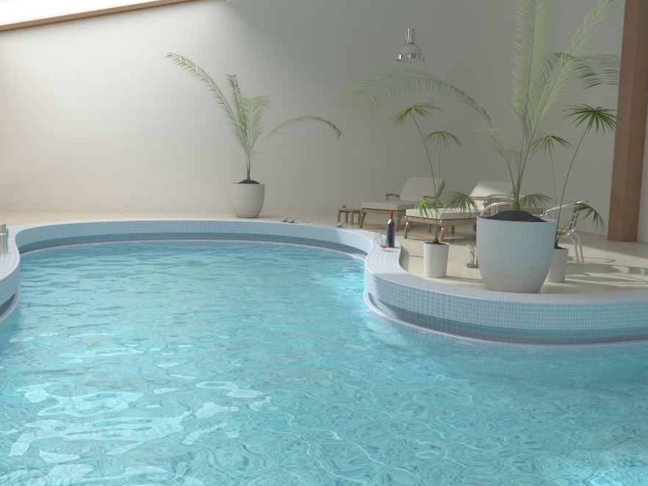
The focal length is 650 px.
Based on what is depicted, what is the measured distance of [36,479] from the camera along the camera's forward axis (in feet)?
8.82

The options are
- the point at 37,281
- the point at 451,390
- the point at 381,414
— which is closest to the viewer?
the point at 381,414

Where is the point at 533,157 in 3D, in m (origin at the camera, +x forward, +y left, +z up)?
(12.56, -4.07, 1.66)

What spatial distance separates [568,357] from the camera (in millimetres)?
4640

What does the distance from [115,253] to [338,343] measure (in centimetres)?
510

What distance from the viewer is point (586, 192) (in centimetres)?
1111

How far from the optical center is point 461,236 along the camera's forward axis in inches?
397

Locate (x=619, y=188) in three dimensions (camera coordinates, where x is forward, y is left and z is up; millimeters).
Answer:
(9966, -4543, 833)

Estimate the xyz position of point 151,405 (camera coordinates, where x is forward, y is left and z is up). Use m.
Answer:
(3.52, 0.93, -0.88)

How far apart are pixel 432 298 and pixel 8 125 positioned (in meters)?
9.72

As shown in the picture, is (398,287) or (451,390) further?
(398,287)

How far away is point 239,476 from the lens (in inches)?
109

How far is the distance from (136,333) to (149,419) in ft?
5.61

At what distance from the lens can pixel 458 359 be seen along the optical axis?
4525mm

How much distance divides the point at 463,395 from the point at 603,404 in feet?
2.60

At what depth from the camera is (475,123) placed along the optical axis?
14480 millimetres

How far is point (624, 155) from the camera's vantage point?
9.84 meters

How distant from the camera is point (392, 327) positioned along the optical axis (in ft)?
17.5

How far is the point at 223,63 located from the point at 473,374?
33.0 feet

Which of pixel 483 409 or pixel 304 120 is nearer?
pixel 483 409

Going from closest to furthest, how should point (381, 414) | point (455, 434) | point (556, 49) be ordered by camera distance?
point (455, 434) → point (381, 414) → point (556, 49)

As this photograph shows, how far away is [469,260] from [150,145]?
293 inches

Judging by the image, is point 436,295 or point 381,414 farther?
point 436,295
